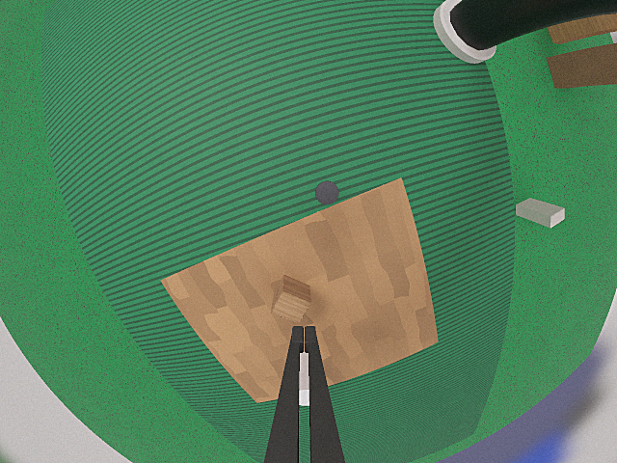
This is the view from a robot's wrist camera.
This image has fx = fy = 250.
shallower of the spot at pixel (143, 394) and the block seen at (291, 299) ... The block seen at (291, 299).
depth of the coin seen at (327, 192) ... 255 mm.
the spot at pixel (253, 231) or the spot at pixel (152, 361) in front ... The spot at pixel (253, 231).
